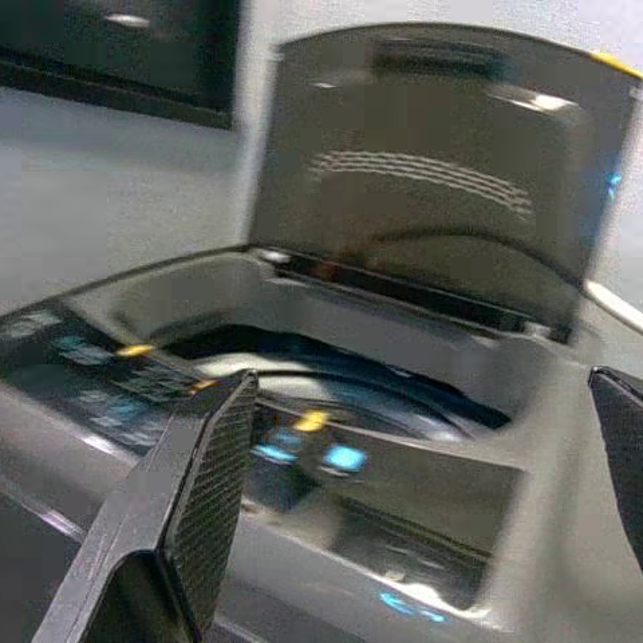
<question>Determine whether the lid is narrower than 0.43 metres. (yes/no)</question>
<answer>Yes.</answer>
<question>Depth estimate for the lid, please. In m, please. Round it. Digits only.</question>
<answer>0.56</answer>
